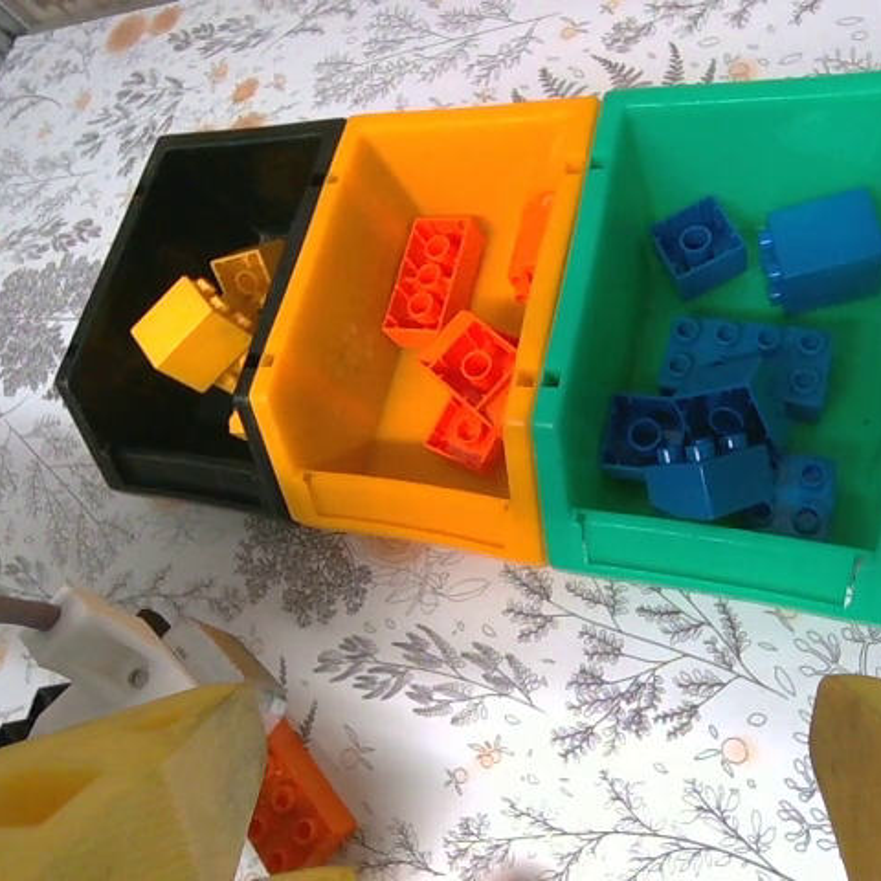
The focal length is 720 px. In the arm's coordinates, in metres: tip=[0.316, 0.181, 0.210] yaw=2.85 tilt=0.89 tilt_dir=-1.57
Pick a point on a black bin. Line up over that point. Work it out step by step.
Black bin: pixel (219, 193)
Spot straight below the gripper: (715, 730)
Error right in the image: about -0.227 m
Error up in the image: about 0.277 m
Image right, in the arm's axes = (cos(yaw), sin(yaw)) = (cos(2.85), sin(2.85)) = (-0.958, 0.287)
Image up, in the arm's axes = (-sin(yaw), cos(yaw)) = (-0.287, -0.958)
Move = error right * image right + error up * image up = -0.227 * (-0.958, 0.287) + 0.277 * (-0.287, -0.958) = (0.138, -0.331) m
New position = tip + move = (0.316, 0.181) + (0.138, -0.331) = (0.454, -0.150) m
Distance to move = sqrt(0.138^2 + (-0.331)^2) = 0.359 m
Lined up to begin with (within 0.02 m)? 0.359 >= 0.02, so no
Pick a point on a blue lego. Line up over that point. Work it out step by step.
Blue lego: pixel (823, 246)
Spot straight below the gripper: (715, 730)
Error right in the image: about 0.065 m
Error up in the image: about 0.170 m
Image right, in the arm's axes = (cos(yaw), sin(yaw)) = (cos(2.85), sin(2.85)) = (-0.958, 0.287)
Image up, in the arm's axes = (-sin(yaw), cos(yaw)) = (-0.287, -0.958)
Move = error right * image right + error up * image up = 0.065 * (-0.958, 0.287) + 0.170 * (-0.287, -0.958) = (-0.111, -0.144) m
New position = tip + move = (0.316, 0.181) + (-0.111, -0.144) = (0.205, 0.037) m
Distance to move = sqrt((-0.111)^2 + (-0.144)^2) = 0.182 m
Lined up to begin with (within 0.02 m)? 0.182 >= 0.02, so no
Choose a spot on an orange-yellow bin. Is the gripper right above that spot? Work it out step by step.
Orange-yellow bin: pixel (345, 402)
Spot straight below the gripper: (715, 730)
Error right in the image: about -0.144 m
Error up in the image: about 0.142 m
Image right, in the arm's axes = (cos(yaw), sin(yaw)) = (cos(2.85), sin(2.85)) = (-0.958, 0.287)
Image up, in the arm's axes = (-sin(yaw), cos(yaw)) = (-0.287, -0.958)
Move = error right * image right + error up * image up = -0.144 * (-0.958, 0.287) + 0.142 * (-0.287, -0.958) = (0.097, -0.177) m
New position = tip + move = (0.316, 0.181) + (0.097, -0.177) = (0.413, 0.004) m
Distance to move = sqrt(0.097^2 + (-0.177)^2) = 0.202 m
Lined up (within 0.02 m)? 0.202 >= 0.02, so no
